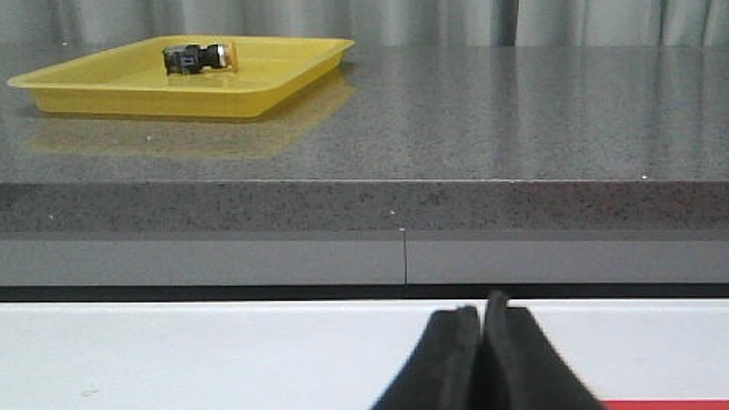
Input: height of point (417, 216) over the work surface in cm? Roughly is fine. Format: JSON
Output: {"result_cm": 7}
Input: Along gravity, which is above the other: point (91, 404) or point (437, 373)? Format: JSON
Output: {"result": "point (437, 373)"}
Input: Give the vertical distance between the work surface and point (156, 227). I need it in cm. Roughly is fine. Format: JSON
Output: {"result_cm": 6}
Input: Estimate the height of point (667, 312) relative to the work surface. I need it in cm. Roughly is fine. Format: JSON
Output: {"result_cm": 0}
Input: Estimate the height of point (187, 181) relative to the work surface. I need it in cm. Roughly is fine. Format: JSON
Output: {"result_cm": 10}
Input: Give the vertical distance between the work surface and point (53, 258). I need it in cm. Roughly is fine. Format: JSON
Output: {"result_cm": 3}
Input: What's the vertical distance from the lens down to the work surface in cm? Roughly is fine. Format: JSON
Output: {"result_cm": 27}
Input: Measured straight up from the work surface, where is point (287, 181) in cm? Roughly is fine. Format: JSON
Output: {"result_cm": 10}
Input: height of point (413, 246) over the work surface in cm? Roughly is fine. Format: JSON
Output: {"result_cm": 4}
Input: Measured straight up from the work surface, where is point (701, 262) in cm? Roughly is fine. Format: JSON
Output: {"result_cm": 3}
